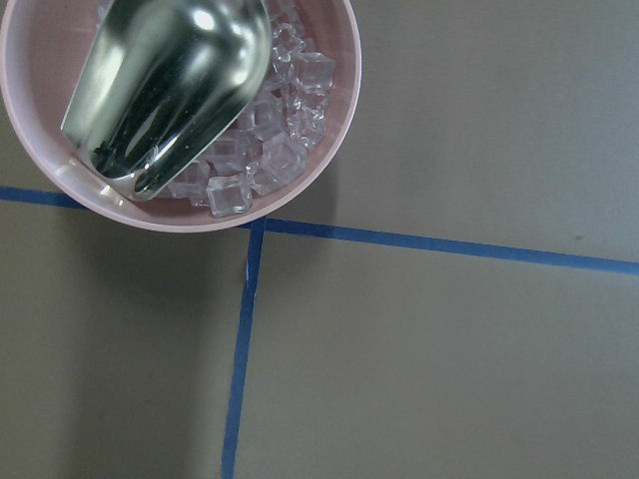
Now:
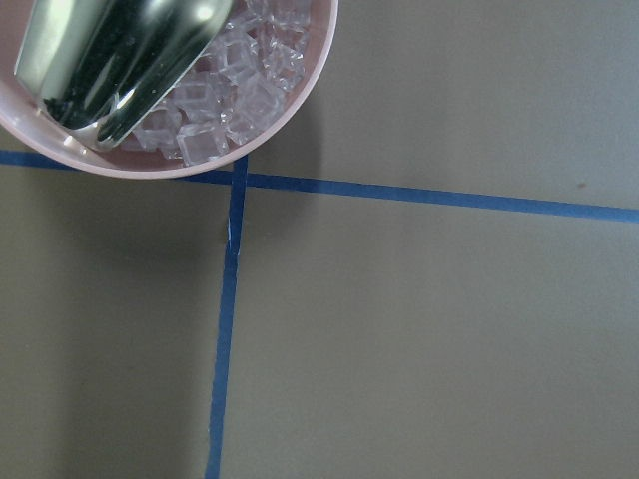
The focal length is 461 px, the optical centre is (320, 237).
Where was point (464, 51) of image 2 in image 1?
[471, 110]
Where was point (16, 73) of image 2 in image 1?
[62, 128]
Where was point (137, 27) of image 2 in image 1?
[174, 87]
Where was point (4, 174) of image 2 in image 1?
[38, 212]
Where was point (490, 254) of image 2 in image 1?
[492, 301]
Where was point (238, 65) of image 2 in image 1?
[265, 124]
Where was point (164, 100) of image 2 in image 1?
[198, 155]
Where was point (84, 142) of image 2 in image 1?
[121, 191]
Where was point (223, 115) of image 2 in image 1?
[248, 167]
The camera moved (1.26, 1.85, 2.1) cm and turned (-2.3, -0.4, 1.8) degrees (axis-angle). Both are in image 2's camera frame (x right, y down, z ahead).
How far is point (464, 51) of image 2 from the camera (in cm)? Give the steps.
Same point in image 1: (471, 110)
Lens distortion: small
With the camera's turn undone = (471, 110) rotated by (2.3, 0.4, -1.8) degrees = (472, 85)
Shift in y = 85 - 51 = 34 px
Pixels from centre = 85 - 237 = -152 px
Depth = (focal length · move down - pixels from centre · move ahead) / shift = (461 · 1.85 - (-152) · 2.1) / 34 = (852.85 - (-319.2)) / 34 = 1172.05 / 34 = 34.5 cm
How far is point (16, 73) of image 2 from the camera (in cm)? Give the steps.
Same point in image 1: (62, 128)
Lens distortion: small
With the camera's turn undone = (62, 128) rotated by (2.3, 0.4, -1.8) degrees = (60, 117)
Shift in x = 60 - 16 = 44 px
Pixels from centre = 60 - 320 = -260 px
Depth = (focal length · move right - pixels from centre · move ahead) / shift = (461 · 1.26 - (-260) · 2.1) / 44 = (580.86 - (-546)) / 44 = 1126.86 / 44 = 25.6 cm
